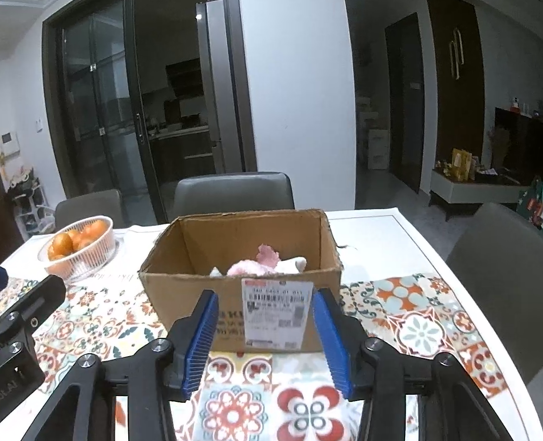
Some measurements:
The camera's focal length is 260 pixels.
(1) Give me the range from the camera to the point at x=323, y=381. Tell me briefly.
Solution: Maybe 0.27 m.
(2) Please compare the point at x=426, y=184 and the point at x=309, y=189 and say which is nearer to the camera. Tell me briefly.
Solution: Looks like the point at x=309, y=189.
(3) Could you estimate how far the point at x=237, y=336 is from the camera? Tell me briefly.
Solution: Looks like 0.30 m.
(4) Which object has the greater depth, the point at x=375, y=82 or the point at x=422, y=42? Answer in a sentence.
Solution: That would be the point at x=375, y=82.
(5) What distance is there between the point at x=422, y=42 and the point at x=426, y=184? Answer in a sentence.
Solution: I get 1.52 m.
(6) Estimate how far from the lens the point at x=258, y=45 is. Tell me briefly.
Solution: Close to 1.15 m.
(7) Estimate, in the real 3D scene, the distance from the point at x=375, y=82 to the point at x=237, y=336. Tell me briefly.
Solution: 3.68 m
